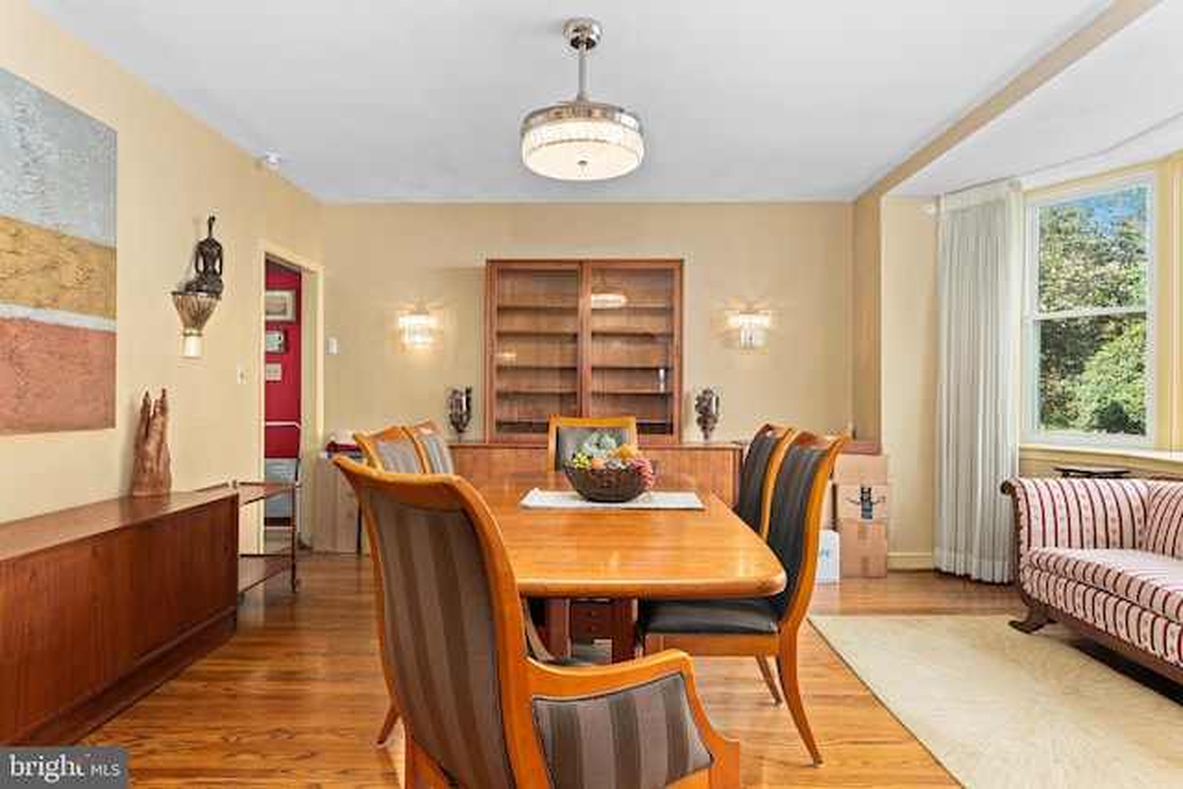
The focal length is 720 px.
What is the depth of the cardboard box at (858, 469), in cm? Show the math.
Opposite edges: (834, 470), (889, 471)
Real span ~ 36.0 cm
Apparent span = sqrt((889 - 834)**2 + (471 - 470)**2) = 55 px
Depth = focal length * real span / apparent span = 720 * 36.0 / 55 = 471.3 cm
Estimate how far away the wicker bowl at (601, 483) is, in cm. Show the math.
Opposite edges: (570, 484), (648, 484)
Real span ~ 26.4 cm
Apparent span = 648 - 570 = 78 px
Depth = focal length * real span / apparent span = 720 * 26.4 / 78 = 243.7 cm
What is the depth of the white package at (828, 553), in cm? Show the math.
Opposite edges: (828, 528), (828, 583)
Real span ~ 34.1 cm
Apparent span = 583 - 528 = 55 px
Depth = focal length * real span / apparent span = 720 * 34.1 / 55 = 446.4 cm
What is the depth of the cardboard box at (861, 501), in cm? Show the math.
Opposite edges: (834, 500), (890, 503)
Real span ~ 36.1 cm
Apparent span = sqrt((890 - 834)**2 + (503 - 500)**2) = 56 px
Depth = focal length * real span / apparent span = 720 * 36.1 / 56 = 464.1 cm
